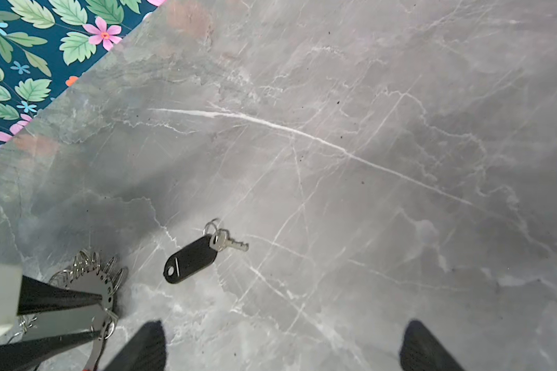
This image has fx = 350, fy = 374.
Question: how much further forward from fingertips to the black key fob
I need it in centimetres.
Answer: 14.0 cm

Question: Left or right: which way must the jaws travel to line up with the black key fob?
Answer: left

